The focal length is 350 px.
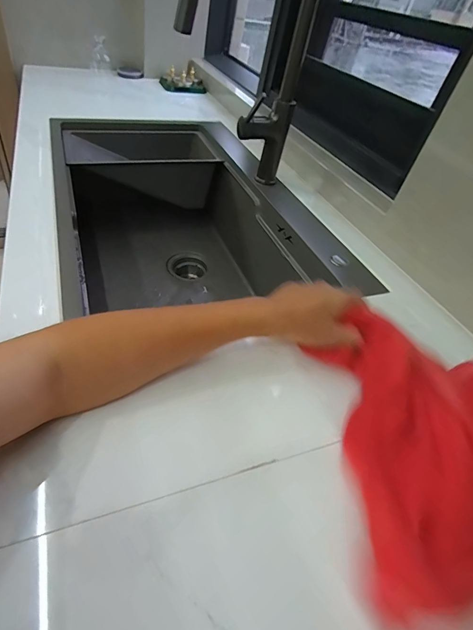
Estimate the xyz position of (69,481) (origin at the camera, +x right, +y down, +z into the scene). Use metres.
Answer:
(-0.143, 0.138, 0.286)

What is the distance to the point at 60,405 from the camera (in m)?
0.292

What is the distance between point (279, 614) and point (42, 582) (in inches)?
6.59

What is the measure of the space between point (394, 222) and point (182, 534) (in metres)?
0.559

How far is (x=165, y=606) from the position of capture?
9.86 inches

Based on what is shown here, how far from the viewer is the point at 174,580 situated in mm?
260

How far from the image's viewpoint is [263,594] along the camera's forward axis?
0.267 meters

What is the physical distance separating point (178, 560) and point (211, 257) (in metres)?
0.685

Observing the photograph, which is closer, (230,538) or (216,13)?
(230,538)

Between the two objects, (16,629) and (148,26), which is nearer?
(16,629)

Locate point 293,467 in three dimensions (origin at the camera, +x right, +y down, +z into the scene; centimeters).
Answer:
(4.8, 13.6, 33.3)

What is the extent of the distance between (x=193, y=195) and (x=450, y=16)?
73.6 centimetres

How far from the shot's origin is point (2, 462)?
0.922ft

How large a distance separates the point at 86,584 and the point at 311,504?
0.182m

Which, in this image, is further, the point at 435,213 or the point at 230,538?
the point at 435,213

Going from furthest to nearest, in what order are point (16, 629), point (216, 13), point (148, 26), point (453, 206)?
point (216, 13), point (148, 26), point (453, 206), point (16, 629)

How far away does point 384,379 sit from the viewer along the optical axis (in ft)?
1.227

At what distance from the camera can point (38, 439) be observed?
0.983ft

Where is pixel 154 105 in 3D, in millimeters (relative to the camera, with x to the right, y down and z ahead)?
(-291, -731, 1131)

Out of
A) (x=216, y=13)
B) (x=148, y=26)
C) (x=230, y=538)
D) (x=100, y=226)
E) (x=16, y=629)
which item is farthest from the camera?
(x=216, y=13)

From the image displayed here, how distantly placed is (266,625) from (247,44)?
183.2cm

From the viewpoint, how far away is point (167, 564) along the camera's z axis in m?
0.266

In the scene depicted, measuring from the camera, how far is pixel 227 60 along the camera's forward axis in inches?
54.25
